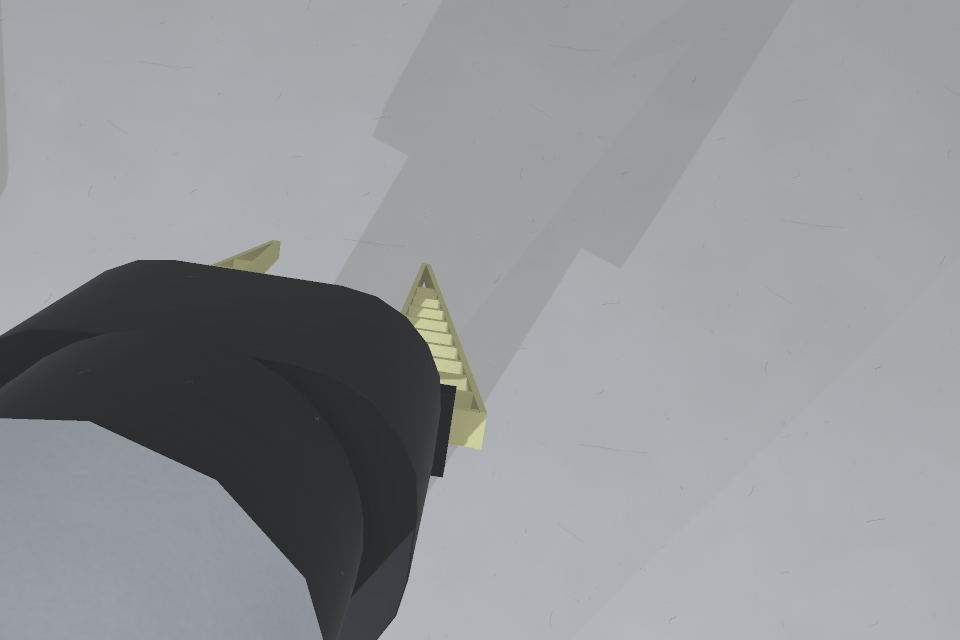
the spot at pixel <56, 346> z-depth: 16.3 cm.
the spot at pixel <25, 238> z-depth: 54.4 cm.
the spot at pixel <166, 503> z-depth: 11.0 cm.
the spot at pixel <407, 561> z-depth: 17.1 cm.
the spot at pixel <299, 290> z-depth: 19.9 cm.
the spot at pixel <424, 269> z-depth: 33.2 cm.
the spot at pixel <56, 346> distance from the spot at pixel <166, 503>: 6.4 cm.
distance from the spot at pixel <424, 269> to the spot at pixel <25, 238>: 30.7 cm.
